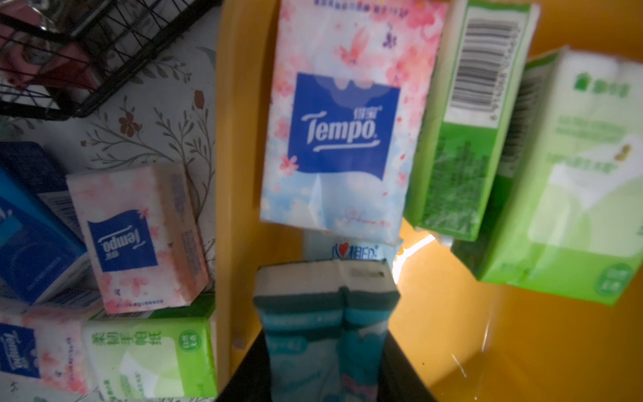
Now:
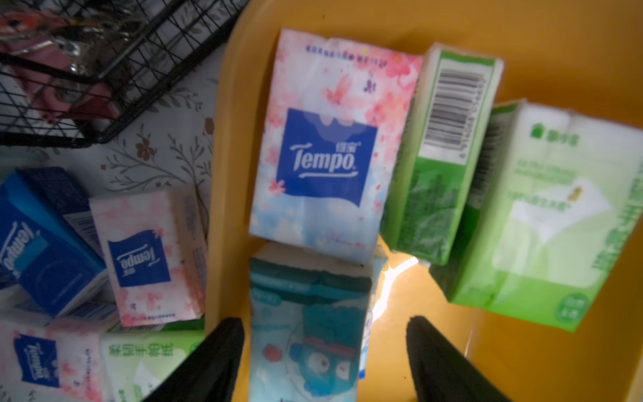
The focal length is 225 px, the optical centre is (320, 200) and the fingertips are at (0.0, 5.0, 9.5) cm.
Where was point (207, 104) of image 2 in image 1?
[197, 74]
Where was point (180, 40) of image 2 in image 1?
[165, 0]
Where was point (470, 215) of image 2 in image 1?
[500, 185]
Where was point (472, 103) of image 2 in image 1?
[504, 56]
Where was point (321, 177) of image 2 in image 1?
[339, 149]
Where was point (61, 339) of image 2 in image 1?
[39, 328]
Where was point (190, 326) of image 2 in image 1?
[179, 313]
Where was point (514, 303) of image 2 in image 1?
[550, 277]
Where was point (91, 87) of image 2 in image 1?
[64, 47]
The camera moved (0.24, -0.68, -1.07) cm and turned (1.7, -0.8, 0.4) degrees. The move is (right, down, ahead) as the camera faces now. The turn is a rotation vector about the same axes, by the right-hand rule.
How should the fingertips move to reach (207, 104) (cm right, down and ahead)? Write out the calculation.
In image 1: (197, 74)
Lens distortion: small
Corrected for the turn = (197, 74) rotated by (-1.7, 0.8, -0.4) degrees = (202, 84)
Shift in y = 84 - 104 = -20 px
Pixels from centre = 84 - 200 = -116 px
Depth = (focal length * move down - pixels from centre * move ahead) / shift = (225 * (-0.68) - (-116) * (-1.07)) / (-20) = (-153 - 124.12) / (-20) = -277.12 / (-20) = 13.9 cm
Right of the camera: about -7.0 cm
Down from the camera: about -5.6 cm
From the fingertips = (right, down, depth) - fingertips = (-7.0, -5.6, 13.9) - (0.0, 5.0, 9.5) = (-7.0, -10.6, 4.4) cm
Between the fingers? no
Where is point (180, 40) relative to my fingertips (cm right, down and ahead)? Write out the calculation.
In image 1: (165, 0)
Lens distortion: small
Corrected for the turn = (165, 0) rotated by (-1.7, 0.8, -0.4) degrees = (172, 14)
Shift in y = 14 - 40 = -26 px
Pixels from centre = 14 - 200 = -186 px
Depth = (focal length * move down - pixels from centre * move ahead) / shift = (225 * (-0.68) - (-186) * (-1.07)) / (-26) = (-153 - 199.02) / (-26) = -352.02 / (-26) = 13.5 cm
Right of the camera: about -8.4 cm
Down from the camera: about -9.0 cm
From the fingertips = (right, down, depth) - fingertips = (-8.4, -9.0, 13.5) - (0.0, 5.0, 9.5) = (-8.4, -14.0, 4.0) cm
Between the fingers? no
